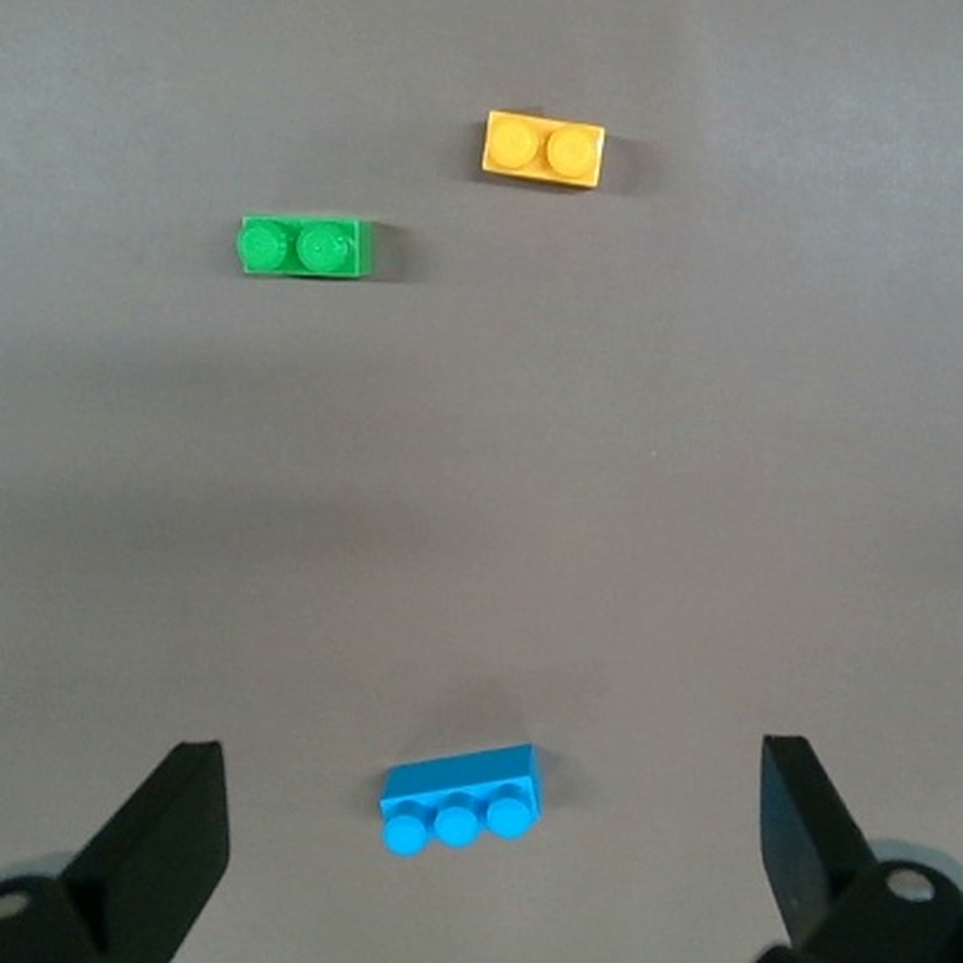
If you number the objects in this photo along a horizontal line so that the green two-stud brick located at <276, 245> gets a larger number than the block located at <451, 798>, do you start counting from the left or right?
right
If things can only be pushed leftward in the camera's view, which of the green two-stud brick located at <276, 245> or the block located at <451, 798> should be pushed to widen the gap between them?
the green two-stud brick
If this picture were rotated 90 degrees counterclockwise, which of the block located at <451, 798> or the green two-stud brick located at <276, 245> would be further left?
the green two-stud brick
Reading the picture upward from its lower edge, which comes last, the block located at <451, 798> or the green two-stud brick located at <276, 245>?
the green two-stud brick
